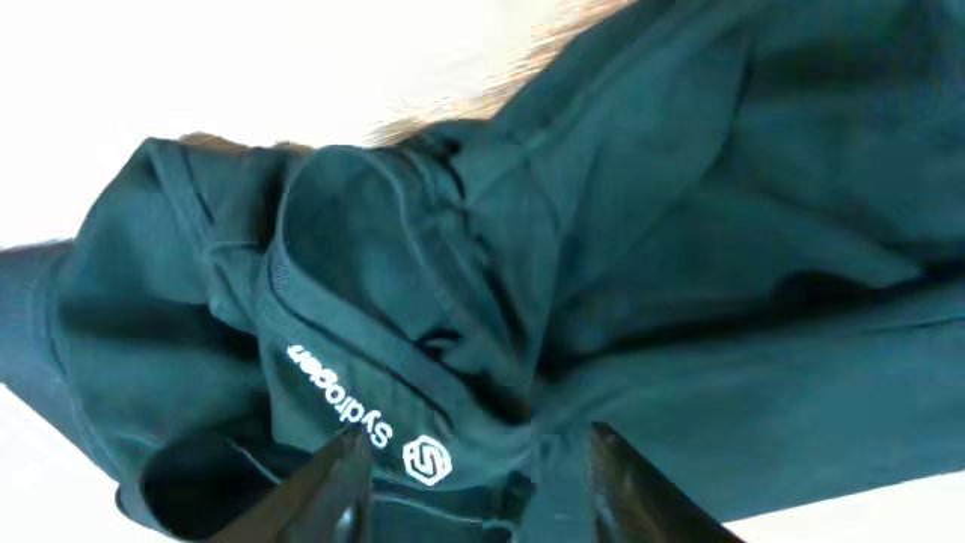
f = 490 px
Query: The white printed logo: lateral and vertical shift needed to align the TCP?
Result: 1.9 cm left; 6.3 cm down
Query: Tell me how much farther the gripper must advance to line up with the white printed logo.
Result: Around 5.6 cm
